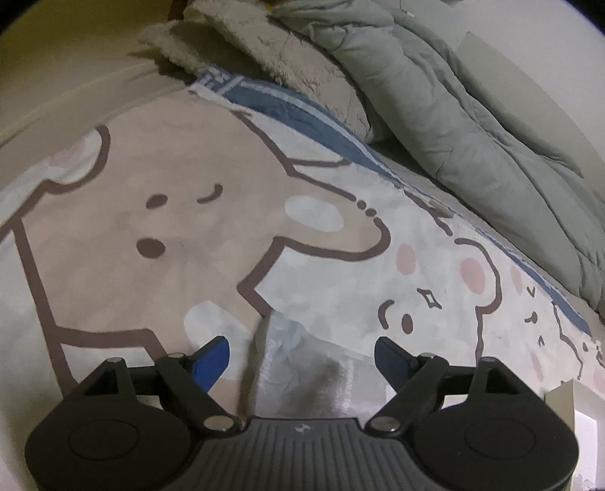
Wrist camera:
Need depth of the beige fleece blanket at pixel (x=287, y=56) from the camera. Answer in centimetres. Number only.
33
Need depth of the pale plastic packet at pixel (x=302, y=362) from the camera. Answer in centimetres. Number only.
18
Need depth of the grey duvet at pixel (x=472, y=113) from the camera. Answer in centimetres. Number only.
48
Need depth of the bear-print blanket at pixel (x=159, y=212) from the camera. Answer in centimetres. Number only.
22
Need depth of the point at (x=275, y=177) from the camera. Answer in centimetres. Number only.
29
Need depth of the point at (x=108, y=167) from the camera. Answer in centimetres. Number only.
21
